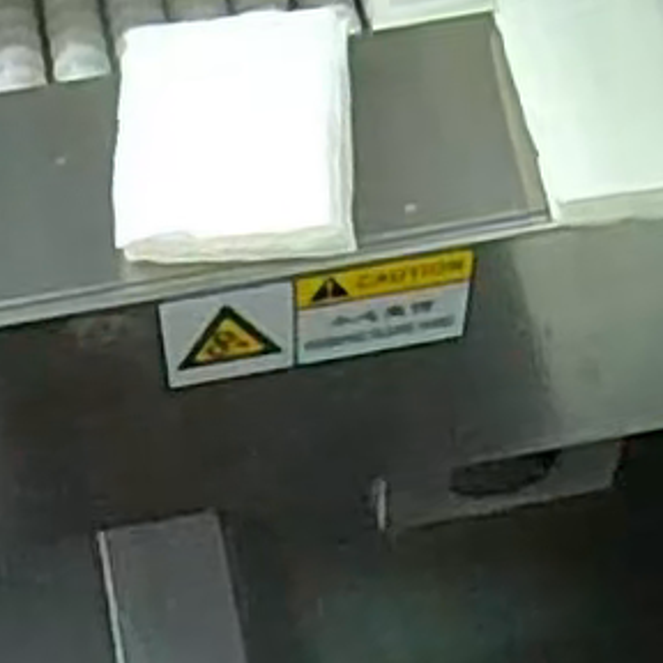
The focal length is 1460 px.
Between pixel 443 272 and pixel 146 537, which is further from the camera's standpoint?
pixel 146 537

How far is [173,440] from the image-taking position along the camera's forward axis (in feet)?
4.184

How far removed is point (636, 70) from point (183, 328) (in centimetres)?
17.1

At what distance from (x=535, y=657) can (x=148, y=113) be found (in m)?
0.919

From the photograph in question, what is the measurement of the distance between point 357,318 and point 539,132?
0.085 metres

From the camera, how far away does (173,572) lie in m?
1.247

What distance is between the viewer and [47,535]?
1.271 metres

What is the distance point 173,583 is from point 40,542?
12.8 cm

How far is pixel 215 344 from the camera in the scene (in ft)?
1.586

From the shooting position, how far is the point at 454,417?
4.065ft

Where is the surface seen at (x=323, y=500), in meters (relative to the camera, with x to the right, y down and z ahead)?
(-0.008, 0.149, 1.293)

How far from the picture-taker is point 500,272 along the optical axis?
1181mm

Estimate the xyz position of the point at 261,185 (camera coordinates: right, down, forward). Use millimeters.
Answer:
(-22, -45, 454)

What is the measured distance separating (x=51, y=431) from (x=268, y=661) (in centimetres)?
28.1

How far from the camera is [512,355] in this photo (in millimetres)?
1215

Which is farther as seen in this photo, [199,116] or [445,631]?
[445,631]

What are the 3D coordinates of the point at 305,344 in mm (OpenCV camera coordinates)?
(-9, 4, 494)

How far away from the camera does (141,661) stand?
122.9 cm

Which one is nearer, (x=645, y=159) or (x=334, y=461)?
(x=645, y=159)

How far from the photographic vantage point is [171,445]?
127.7 cm

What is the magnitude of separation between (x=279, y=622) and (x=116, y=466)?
0.202 m
